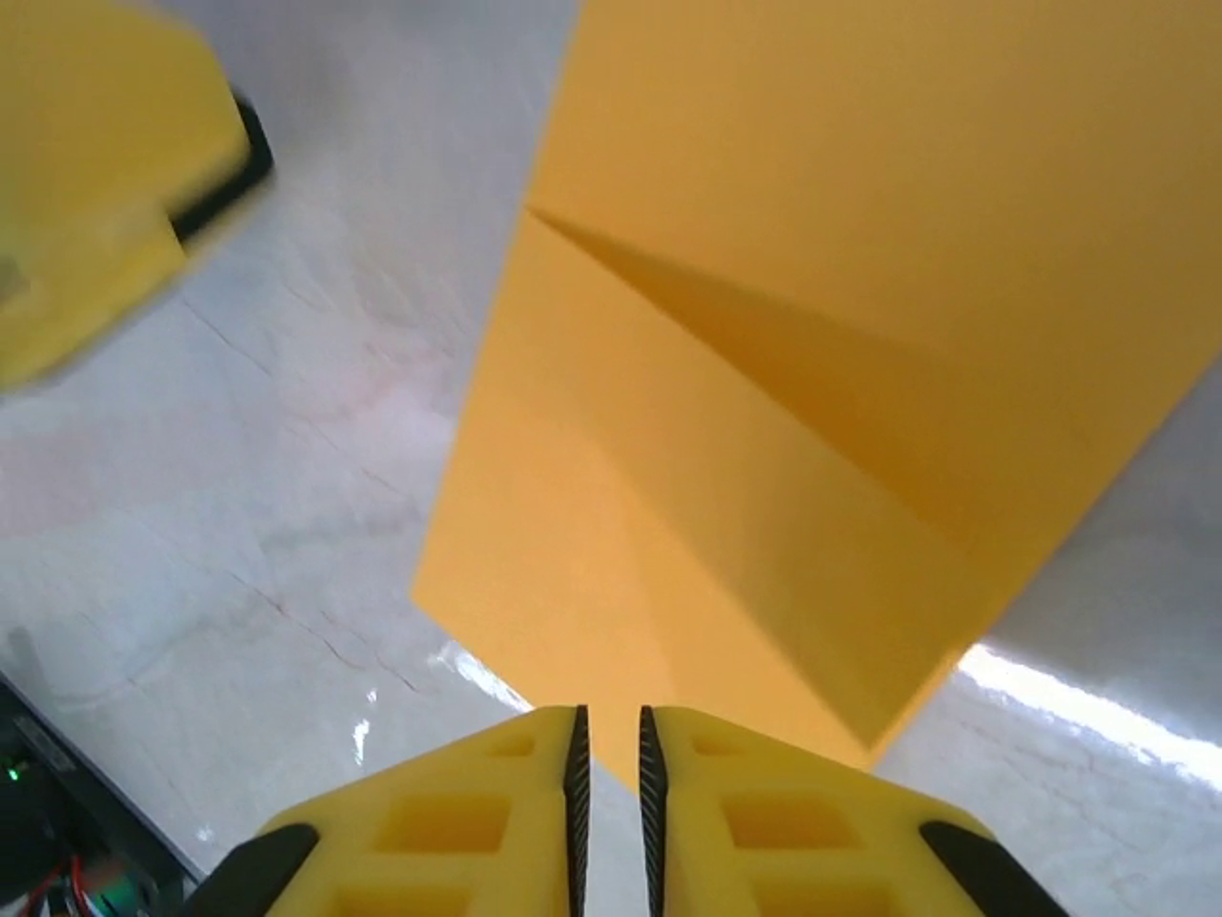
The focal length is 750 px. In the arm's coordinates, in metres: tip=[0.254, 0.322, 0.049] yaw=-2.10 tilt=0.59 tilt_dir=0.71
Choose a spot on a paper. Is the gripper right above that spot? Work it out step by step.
Paper: at (858, 287)
Where the gripper would land: (740, 616)
Error right in the picture ≈ 0.015 m
Error up in the picture ≈ 0.053 m
Picture right, in the arm's axes = (cos(yaw), sin(yaw)) = (cos(-2.10), sin(-2.10)) = (-0.505, -0.863)
Picture up, in the arm's axes = (-sin(yaw), cos(yaw)) = (0.863, -0.505)
Move = error right × picture right + error up × picture up = 0.015 × (-0.505, -0.863) + 0.053 × (0.863, -0.505) = (0.038, -0.040) m
Target = tip + move = (0.254, 0.322) + (0.038, -0.040) = (0.292, 0.282) m
Distance to move = √(0.038² + (-0.040)²) = 0.055 m
Lined up (within 0.02 m)? 0.055 ≥ 0.02, so no
